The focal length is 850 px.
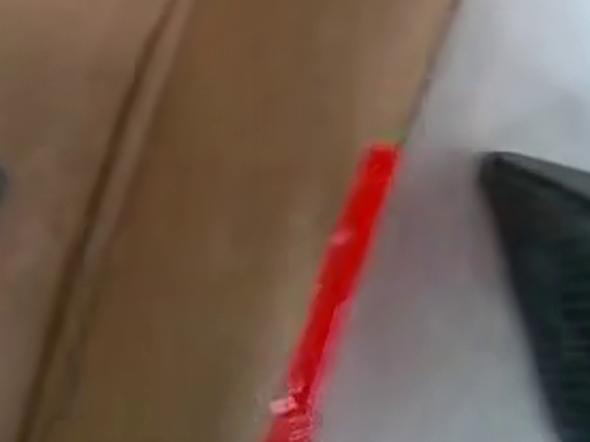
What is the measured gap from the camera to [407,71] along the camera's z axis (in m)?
0.094

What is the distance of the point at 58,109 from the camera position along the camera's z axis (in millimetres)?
124

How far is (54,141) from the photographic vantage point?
12.5cm

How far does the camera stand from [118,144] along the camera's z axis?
0.134m

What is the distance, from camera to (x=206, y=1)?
12.6 cm

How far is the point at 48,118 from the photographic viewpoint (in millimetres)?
123

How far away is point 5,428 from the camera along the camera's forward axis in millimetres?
136
